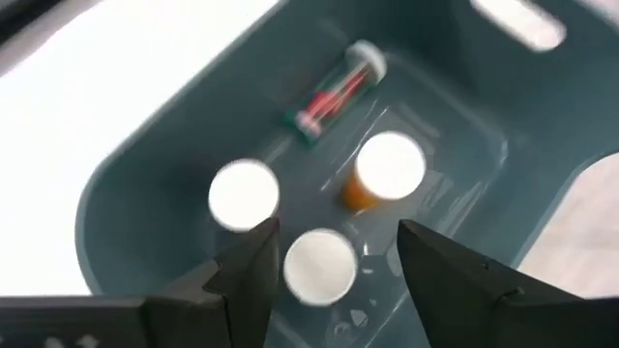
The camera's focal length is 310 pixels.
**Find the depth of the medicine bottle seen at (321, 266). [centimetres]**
approx. 11 centimetres

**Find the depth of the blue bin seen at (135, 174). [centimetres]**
approx. 11 centimetres

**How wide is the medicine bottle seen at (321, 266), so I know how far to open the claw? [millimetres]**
approx. 27 millimetres

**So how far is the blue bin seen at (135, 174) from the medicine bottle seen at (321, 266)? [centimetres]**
approx. 7 centimetres

